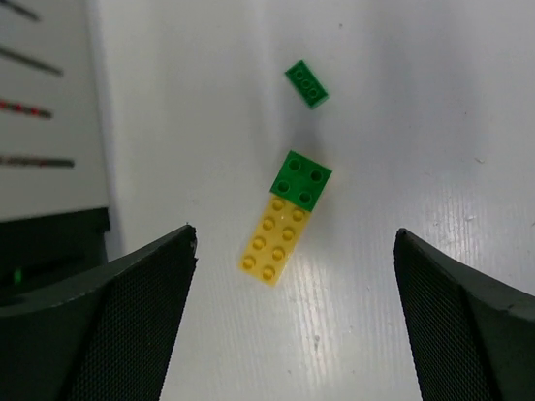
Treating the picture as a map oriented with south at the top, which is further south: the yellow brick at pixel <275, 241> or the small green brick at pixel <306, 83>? the small green brick
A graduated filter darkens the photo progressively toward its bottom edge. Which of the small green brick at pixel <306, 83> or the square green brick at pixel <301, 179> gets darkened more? the square green brick
